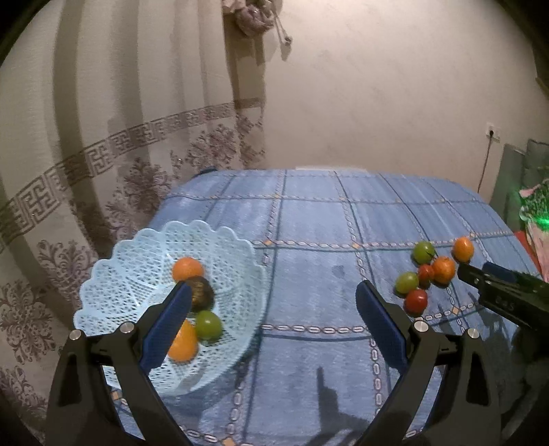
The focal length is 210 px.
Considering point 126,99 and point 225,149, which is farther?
point 225,149

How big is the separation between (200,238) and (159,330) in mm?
196

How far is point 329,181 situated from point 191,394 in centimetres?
45.9

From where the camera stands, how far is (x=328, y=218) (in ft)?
1.11

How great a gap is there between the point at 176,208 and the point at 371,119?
3.350 feet

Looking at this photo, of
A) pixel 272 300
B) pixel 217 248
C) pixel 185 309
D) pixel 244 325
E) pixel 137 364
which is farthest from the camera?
pixel 217 248

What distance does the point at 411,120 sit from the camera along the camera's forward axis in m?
0.86

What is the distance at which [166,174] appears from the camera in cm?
41.8

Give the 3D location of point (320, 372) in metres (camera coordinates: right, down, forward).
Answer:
(0.044, 0.134, 0.154)

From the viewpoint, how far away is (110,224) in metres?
0.27

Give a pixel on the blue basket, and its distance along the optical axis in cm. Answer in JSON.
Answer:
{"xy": [137, 271], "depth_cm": 23.1}

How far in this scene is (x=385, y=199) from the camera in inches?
15.07

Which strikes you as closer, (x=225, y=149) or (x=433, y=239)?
(x=433, y=239)

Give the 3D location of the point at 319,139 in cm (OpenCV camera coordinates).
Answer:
(25.0, -45.2, 103.6)

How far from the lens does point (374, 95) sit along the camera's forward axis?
838mm

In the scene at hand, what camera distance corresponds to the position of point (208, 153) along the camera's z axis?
1.994ft

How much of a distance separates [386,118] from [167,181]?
1061mm

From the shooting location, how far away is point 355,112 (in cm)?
91.3
